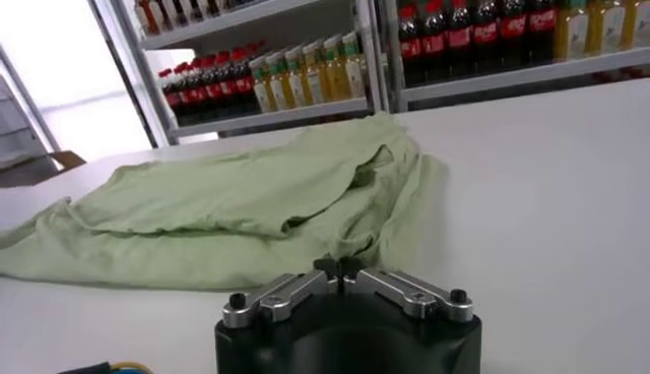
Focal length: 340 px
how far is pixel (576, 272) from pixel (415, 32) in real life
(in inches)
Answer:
38.1 inches
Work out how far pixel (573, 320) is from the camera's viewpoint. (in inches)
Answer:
7.2 inches
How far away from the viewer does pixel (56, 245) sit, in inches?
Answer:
15.7 inches
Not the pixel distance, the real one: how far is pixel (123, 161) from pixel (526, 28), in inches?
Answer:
44.0 inches
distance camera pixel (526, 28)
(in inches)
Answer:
36.7 inches
